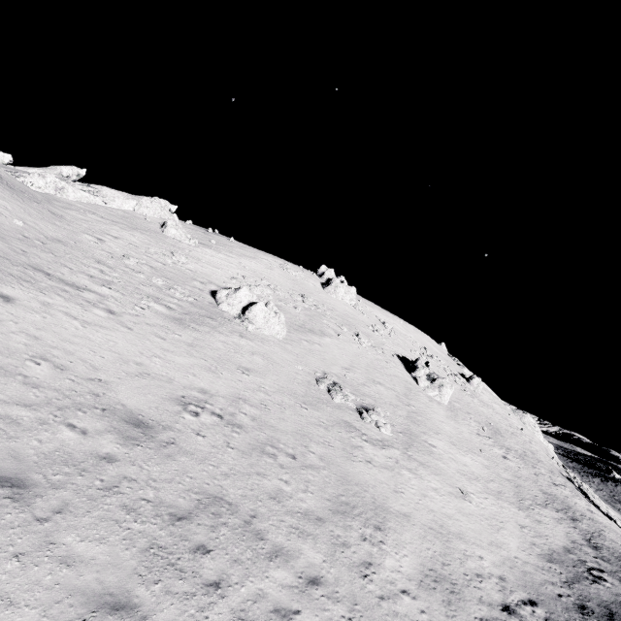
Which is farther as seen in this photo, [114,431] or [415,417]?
[415,417]

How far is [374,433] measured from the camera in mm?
22094

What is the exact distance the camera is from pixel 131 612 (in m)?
7.03

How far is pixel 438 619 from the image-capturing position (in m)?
11.1

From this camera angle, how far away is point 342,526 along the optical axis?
12844 mm

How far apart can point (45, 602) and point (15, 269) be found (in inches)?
695

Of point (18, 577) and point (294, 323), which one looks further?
point (294, 323)

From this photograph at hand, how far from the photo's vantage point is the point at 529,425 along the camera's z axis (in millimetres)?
66562

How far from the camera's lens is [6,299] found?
14.8m

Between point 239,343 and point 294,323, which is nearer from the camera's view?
point 239,343

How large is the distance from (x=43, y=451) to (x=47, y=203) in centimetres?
3120

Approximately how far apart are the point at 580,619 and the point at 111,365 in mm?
25244

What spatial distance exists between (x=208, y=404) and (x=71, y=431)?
589 centimetres

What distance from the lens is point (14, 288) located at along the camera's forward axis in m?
15.8

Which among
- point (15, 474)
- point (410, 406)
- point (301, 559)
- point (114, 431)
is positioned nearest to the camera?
point (15, 474)

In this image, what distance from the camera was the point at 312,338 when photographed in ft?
108

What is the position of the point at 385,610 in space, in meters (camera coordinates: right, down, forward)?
(2.50, 9.99, 10.33)

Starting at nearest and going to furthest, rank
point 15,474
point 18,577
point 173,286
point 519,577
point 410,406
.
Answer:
point 18,577 → point 15,474 → point 519,577 → point 173,286 → point 410,406

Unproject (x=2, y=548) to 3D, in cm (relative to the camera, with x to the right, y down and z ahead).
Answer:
(-683, 528, 688)

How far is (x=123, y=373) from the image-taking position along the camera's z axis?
47.0 ft

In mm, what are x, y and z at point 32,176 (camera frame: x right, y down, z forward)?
(-31084, -15027, 34719)

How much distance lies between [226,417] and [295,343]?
14.5m

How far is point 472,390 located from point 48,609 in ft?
207
